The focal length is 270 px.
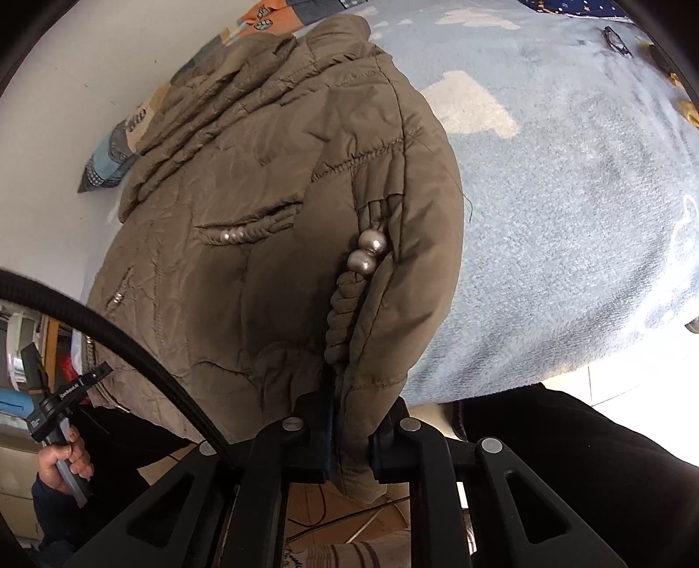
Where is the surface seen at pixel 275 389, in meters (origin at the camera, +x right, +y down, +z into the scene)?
(-0.041, 0.054, 0.150)

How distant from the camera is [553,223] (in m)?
0.117

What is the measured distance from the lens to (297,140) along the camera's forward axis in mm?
161

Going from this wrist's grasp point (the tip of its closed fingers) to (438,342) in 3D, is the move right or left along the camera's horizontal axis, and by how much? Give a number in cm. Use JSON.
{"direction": "right", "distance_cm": 5.5}

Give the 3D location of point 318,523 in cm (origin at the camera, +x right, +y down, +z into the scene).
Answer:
(-5.6, 47.7, 42.4)

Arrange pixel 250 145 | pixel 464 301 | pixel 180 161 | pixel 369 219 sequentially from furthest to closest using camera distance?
pixel 180 161
pixel 250 145
pixel 464 301
pixel 369 219

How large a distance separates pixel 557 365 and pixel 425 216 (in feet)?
0.433

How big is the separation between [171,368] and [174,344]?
26 millimetres

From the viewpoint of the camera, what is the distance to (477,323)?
0.142m

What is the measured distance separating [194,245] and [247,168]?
0.259 feet

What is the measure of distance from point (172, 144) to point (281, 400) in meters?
0.348

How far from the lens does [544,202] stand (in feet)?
0.390

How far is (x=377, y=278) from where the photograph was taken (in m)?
0.095

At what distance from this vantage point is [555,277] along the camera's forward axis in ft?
0.389

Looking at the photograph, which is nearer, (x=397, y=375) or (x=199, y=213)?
(x=397, y=375)

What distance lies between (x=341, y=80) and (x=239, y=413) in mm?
266

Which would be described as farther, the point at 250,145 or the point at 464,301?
the point at 250,145

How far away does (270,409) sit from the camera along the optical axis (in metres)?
0.153

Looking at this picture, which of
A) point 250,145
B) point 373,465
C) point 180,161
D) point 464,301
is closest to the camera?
point 373,465

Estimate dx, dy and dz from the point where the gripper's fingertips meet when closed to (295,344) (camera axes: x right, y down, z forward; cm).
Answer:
(-2.9, -1.1, 1.9)

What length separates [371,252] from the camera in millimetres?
102

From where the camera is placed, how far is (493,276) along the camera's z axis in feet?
0.439

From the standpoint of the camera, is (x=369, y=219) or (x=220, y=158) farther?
(x=220, y=158)

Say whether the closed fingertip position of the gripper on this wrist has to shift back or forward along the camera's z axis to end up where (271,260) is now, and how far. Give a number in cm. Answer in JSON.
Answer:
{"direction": "forward", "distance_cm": 2.3}

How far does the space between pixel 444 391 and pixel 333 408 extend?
0.311ft

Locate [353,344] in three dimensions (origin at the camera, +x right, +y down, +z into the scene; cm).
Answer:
(0.3, 1.6, 9.3)

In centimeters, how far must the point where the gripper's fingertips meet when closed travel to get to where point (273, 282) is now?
6.6
